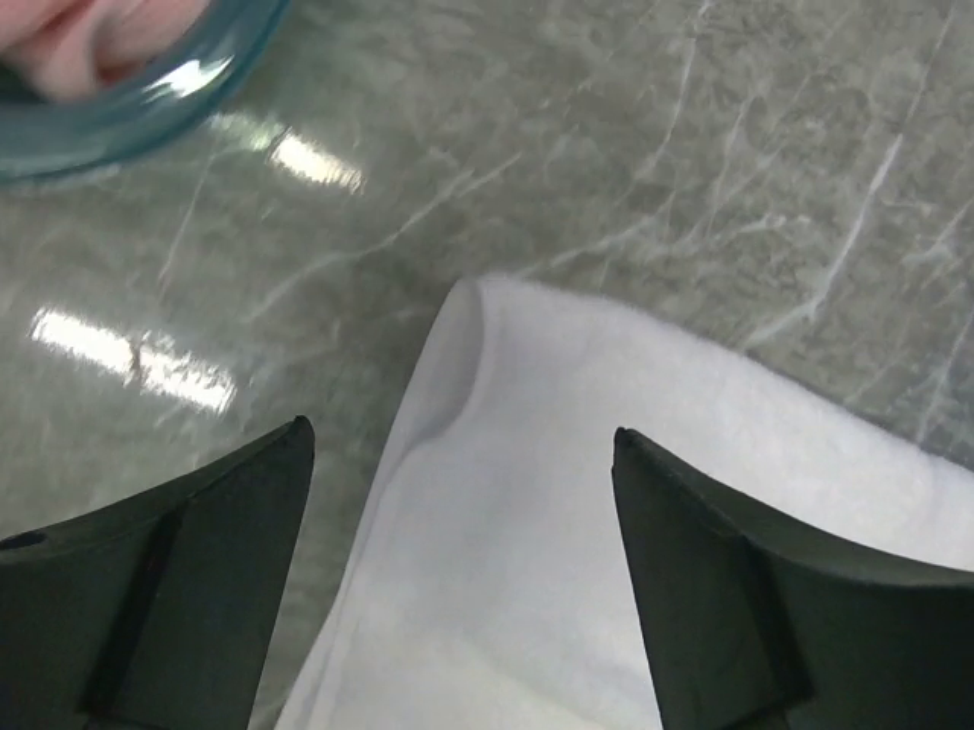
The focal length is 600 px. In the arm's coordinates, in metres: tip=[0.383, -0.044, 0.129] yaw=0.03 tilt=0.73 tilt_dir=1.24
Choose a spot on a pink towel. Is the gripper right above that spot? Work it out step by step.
Pink towel: pixel (72, 46)
Where the gripper would land: (390, 356)
Offset right in the image ≈ -0.094 m
Offset up in the image ≈ 0.100 m
Image right, in the arm's axes = (cos(yaw), sin(yaw)) = (cos(0.03), sin(0.03)) = (1.000, 0.030)
Image up, in the arm's axes = (-sin(yaw), cos(yaw)) = (-0.030, 1.000)
Move = offset right × image right + offset up × image up = -0.094 × (1.000, 0.030) + 0.100 × (-0.030, 1.000) = (-0.097, 0.097) m
Goal = tip + move = (0.383, -0.044) + (-0.097, 0.097) = (0.286, 0.053) m
Length of the move = √((-0.097)² + 0.097²) = 0.137 m
Lined up (within 0.02 m)? 0.137 ≥ 0.02, so no
